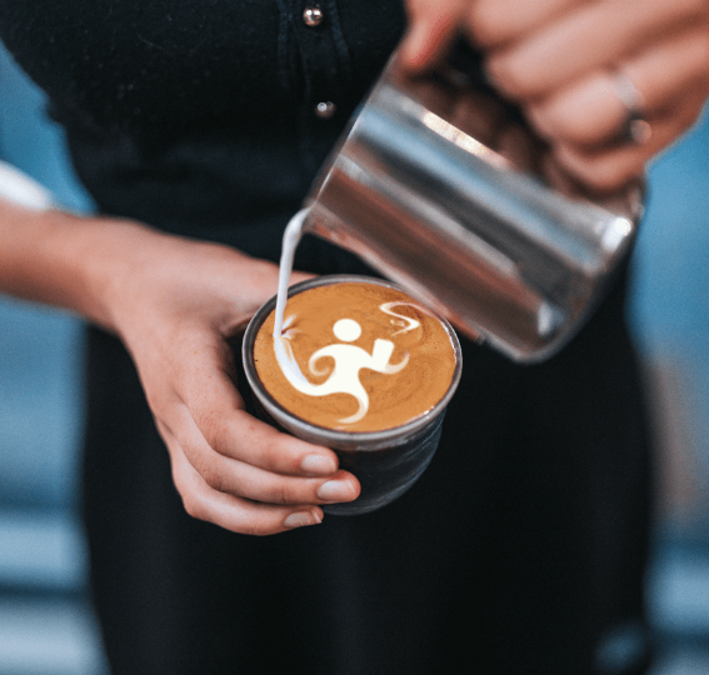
I'm trying to tell which is farther from the camera, the stainless steel milk pitcher or the ring on finger seen at (633, 110).
[a] the stainless steel milk pitcher
[b] the ring on finger
a
How far is the coffee cup from where the picture was taken?
[a] 53 centimeters
[b] 82 centimeters
[c] 34 centimeters
[d] 127 centimeters
c
Could you estimate how far point (108, 253) is from the camera?
[a] 73 centimeters
[b] 44 centimeters
b
How far off is point (231, 288) from whoever took this picture?
[a] 19 centimeters
[b] 182 centimeters
[c] 86 centimeters
[d] 41 centimeters
d
Please report the distance between the lens and point (567, 309).
[a] 96 centimeters
[b] 34 centimeters
[c] 160 centimeters
[d] 57 centimeters
b
From where this photo was taken, how far away is point (357, 140)?
[a] 33 centimeters
[b] 66 centimeters
[c] 47 centimeters
[d] 23 centimeters
a
